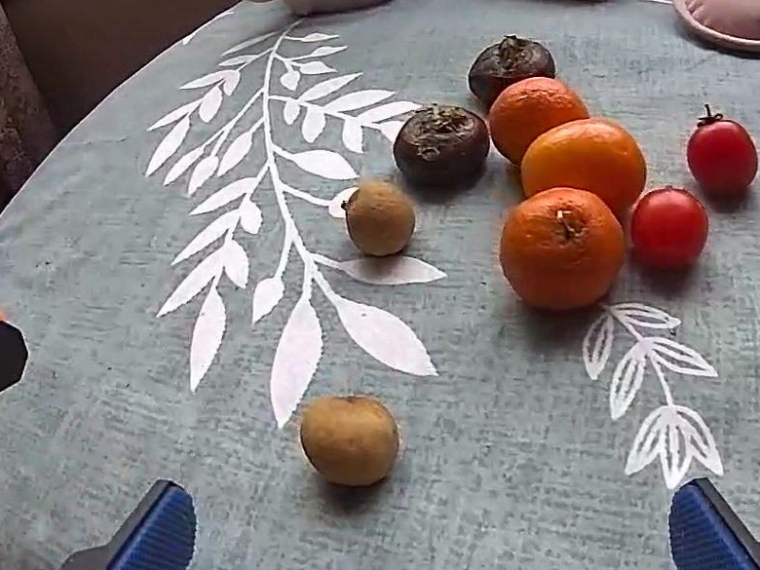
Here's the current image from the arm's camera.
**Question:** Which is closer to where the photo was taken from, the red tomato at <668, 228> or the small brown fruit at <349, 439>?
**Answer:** small brown fruit

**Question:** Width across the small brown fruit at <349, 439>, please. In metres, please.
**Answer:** 0.027

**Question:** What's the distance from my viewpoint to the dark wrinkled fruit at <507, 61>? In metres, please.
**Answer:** 0.265

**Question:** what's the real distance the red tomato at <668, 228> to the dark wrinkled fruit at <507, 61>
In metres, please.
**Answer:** 0.132

